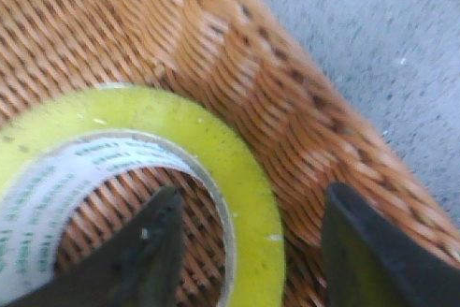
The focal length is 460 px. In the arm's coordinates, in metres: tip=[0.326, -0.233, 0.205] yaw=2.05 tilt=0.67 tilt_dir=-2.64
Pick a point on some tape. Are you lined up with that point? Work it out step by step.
Tape: at (15, 197)
Where the gripper would land if lowered straight down: (246, 242)
Gap right in the picture ~ -0.076 m
Gap up in the picture ~ 0.012 m
Picture right, in the arm's axes = (cos(yaw), sin(yaw)) = (cos(2.05), sin(2.05)) = (-0.461, 0.887)
Picture up, in the arm's axes = (-sin(yaw), cos(yaw)) = (-0.887, -0.461)
Move = gap right * picture right + gap up * picture up = -0.076 * (-0.461, 0.887) + 0.012 * (-0.887, -0.461) = (0.024, -0.073) m
Target = tip + move = (0.326, -0.233) + (0.024, -0.073) = (0.350, -0.306) m
Distance to move = sqrt(0.024**2 + (-0.073)**2) = 0.077 m
Lined up (within 0.02 m)? 0.077 >= 0.02, so no
